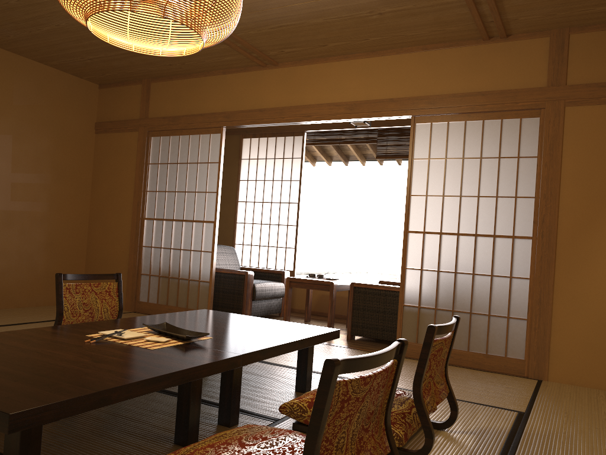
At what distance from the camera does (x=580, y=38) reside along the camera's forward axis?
12.1ft

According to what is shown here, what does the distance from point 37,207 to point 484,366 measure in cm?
454

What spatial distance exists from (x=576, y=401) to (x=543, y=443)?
3.17ft

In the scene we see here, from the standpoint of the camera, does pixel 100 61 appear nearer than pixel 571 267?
No

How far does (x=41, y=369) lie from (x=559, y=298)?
3.30 meters

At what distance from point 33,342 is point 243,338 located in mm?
905

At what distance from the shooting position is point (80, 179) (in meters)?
5.86

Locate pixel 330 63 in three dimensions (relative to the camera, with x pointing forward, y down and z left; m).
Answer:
(4.62, -1.53, -0.24)

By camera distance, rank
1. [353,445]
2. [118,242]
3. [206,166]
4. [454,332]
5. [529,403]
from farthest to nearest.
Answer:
1. [206,166]
2. [118,242]
3. [529,403]
4. [454,332]
5. [353,445]

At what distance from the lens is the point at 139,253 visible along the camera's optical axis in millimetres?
5604

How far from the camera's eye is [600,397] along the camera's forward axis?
10.9ft

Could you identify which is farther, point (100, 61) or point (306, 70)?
point (100, 61)

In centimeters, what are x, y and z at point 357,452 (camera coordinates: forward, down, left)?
(147, 60, -15)

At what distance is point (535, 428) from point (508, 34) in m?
2.80

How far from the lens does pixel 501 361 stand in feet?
12.6

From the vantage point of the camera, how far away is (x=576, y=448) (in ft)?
7.74

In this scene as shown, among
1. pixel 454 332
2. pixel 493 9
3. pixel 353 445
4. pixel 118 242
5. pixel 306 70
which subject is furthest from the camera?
pixel 118 242

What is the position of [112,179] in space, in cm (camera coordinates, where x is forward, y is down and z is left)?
(583, -65, 211)

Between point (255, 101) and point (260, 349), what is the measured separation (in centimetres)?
322

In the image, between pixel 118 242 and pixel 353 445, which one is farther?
pixel 118 242

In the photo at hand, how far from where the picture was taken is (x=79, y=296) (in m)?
3.41

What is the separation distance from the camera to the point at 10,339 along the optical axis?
2.14 metres

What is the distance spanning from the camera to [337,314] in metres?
6.29
